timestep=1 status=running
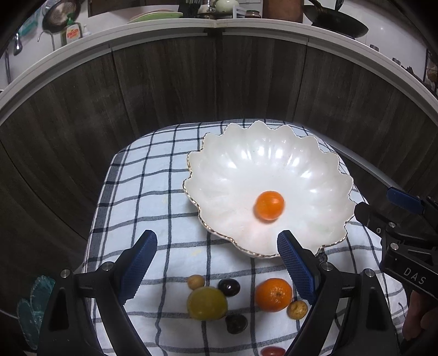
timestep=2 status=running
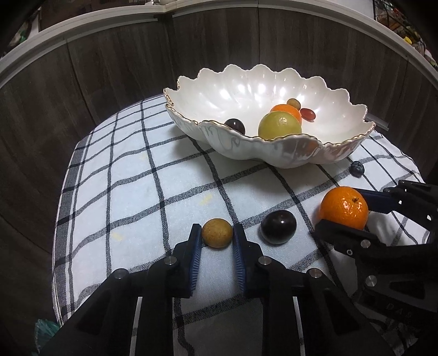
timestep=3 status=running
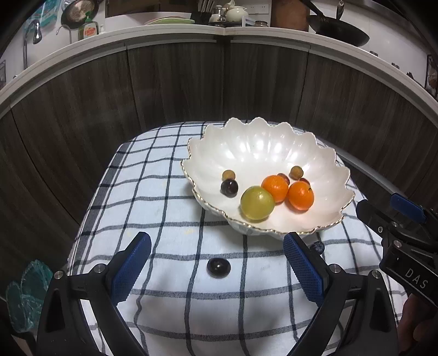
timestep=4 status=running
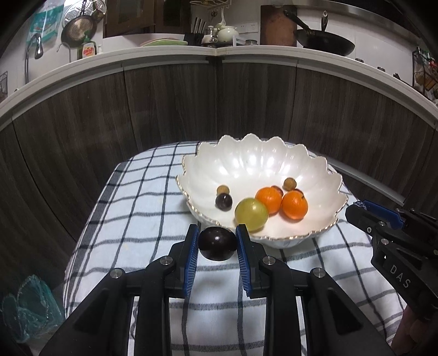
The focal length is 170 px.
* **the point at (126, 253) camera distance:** 0.208 m.
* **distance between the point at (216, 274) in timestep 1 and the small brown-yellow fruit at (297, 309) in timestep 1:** 0.121 m.
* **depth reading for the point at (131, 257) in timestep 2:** 0.119 m.
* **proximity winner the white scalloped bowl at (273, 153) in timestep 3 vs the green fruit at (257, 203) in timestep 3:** The green fruit.
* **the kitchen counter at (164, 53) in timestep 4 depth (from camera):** 0.432 m.
